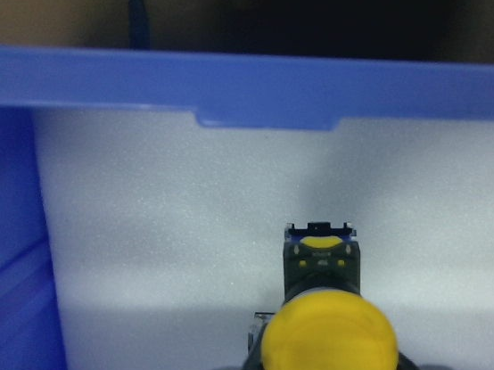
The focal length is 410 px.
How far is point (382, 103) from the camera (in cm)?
8.6
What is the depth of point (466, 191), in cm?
20.6
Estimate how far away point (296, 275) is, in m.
0.162
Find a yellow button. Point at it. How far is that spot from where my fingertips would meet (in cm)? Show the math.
Where the fingertips would meet: at (317, 346), depth ≈ 16.0 cm
Yellow button: at (330, 349), depth ≈ 11.9 cm
Forward = object depth − fingertip depth = 11.9 − 16.0 = -4.1 cm
Right of the fingertips ≈ 0.1 cm
Down from the fingertips ≈ -1.4 cm
Distance = √(forward² + right² + down²) = √((-4.1)² + 0.1² + (-1.4)²) = 4.3 cm
